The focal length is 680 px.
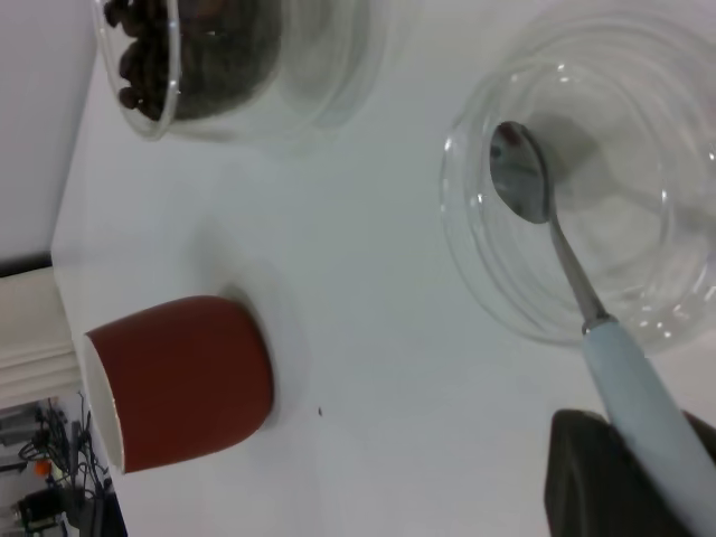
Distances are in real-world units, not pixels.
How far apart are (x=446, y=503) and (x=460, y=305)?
0.285ft

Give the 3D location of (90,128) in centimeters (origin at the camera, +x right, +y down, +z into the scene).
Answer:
(-24.0, -13.5, 63.0)

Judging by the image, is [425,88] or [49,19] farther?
[49,19]

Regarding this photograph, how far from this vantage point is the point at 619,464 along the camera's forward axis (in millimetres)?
103

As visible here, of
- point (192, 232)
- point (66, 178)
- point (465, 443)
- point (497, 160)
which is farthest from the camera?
point (66, 178)

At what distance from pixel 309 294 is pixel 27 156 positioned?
495 millimetres

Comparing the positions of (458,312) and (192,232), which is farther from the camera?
(192,232)

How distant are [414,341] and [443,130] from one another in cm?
8.6

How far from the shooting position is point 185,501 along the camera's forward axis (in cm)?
61.9

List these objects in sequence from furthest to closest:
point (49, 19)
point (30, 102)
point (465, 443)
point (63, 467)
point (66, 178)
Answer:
point (63, 467), point (66, 178), point (30, 102), point (49, 19), point (465, 443)

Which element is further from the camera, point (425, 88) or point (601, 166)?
point (425, 88)

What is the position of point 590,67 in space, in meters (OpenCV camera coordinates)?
(0.063, -0.055, 0.181)

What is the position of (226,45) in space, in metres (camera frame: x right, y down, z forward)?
(-0.043, -0.078, 0.233)

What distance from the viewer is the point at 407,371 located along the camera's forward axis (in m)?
0.28

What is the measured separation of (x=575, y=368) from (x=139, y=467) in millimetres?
251

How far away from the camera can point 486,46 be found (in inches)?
8.23

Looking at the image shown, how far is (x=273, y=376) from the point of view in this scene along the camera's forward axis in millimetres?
395

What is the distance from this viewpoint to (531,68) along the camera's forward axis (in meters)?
0.20

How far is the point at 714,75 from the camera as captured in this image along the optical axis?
0.507ft

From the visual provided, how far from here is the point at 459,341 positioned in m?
0.25

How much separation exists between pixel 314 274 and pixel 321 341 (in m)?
0.03

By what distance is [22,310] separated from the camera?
3.091 feet

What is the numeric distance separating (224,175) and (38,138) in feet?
1.23
